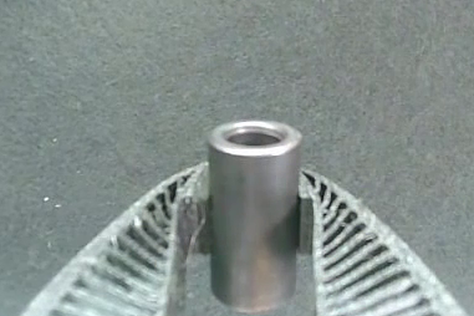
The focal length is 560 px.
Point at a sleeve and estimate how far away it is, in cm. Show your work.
Pixel: (253, 213)
Edge pixels: (251, 313), (259, 121)
Span in pixels = √((259 - 251)² + (313 - 121)²) = 192 px
Actual span ≈ 4.1 cm
Depth = focal length × actual span / span in pixels = 560 × 4.1 / 192 = 12.0 cm
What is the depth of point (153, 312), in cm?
8.7
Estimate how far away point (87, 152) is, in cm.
18.6
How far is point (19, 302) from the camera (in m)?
0.161
